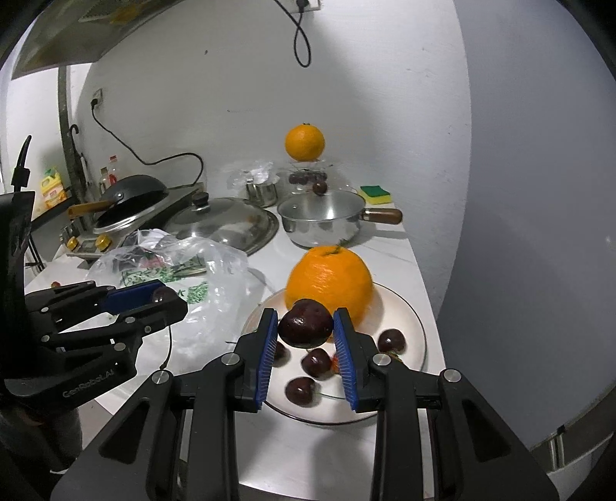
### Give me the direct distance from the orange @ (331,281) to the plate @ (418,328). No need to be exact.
Estimated: 0.10 m.

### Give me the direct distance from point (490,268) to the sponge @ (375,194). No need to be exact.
Estimated: 0.36 m.

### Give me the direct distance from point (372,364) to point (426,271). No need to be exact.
Estimated: 0.81 m.

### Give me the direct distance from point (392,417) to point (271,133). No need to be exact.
Estimated: 0.72 m.

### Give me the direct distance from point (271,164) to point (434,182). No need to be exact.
Estimated: 0.48 m.

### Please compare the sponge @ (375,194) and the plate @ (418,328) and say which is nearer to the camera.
I'd say the plate.

